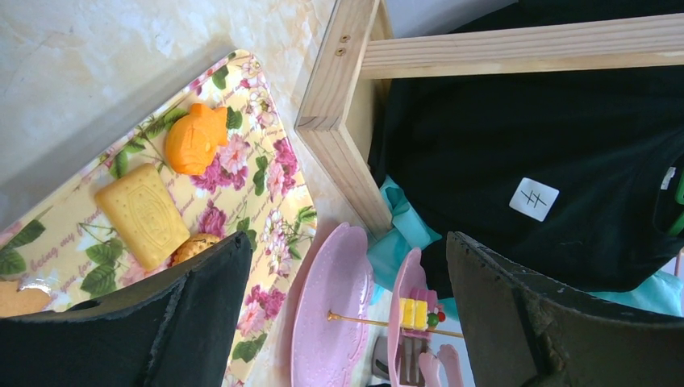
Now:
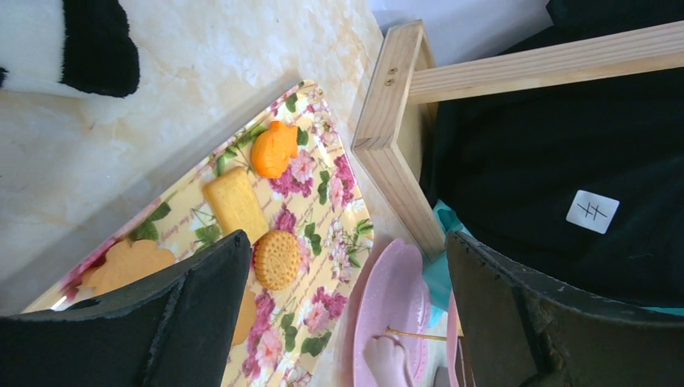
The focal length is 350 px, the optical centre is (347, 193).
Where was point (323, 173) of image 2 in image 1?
[259, 160]
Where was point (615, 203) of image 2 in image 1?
[555, 192]
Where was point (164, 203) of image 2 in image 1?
[34, 222]
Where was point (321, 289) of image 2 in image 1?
[256, 287]
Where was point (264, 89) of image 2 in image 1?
[182, 60]
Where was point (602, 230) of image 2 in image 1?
[541, 218]
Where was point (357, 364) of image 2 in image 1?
[296, 355]
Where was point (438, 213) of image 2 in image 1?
[386, 191]
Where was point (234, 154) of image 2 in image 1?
[140, 147]
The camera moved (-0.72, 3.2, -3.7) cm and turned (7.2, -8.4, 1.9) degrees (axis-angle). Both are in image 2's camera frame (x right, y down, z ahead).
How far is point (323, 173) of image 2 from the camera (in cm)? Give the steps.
In image 1: (259, 160)
Lens distortion: small
Without the rotation = (259, 160) rotated by (-7.2, 8.4, -1.9) degrees = (312, 206)
Disparity in y = 206 - 173 = 33 px
Pixels from centre = 206 - 193 = 13 px
Depth = (focal length × move down - pixels from centre × move ahead) / disparity = (350 × 3.2 - 13 × (-3.7)) / 33 = (1120 - (-48.1)) / 33 = 1168.1 / 33 = 35.4 cm
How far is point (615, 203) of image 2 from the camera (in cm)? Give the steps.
In image 1: (555, 192)
Lens distortion: small
Without the rotation = (555, 192) rotated by (-7.2, 8.4, -1.9) degrees = (634, 230)
Disparity in y = 230 - 203 = 27 px
Pixels from centre = 230 - 193 = 37 px
Depth = (focal length × move down - pixels from centre × move ahead) / disparity = (350 × 3.2 - 37 × (-3.7)) / 27 = (1120 - (-136.9)) / 27 = 1256.9 / 27 = 46.6 cm
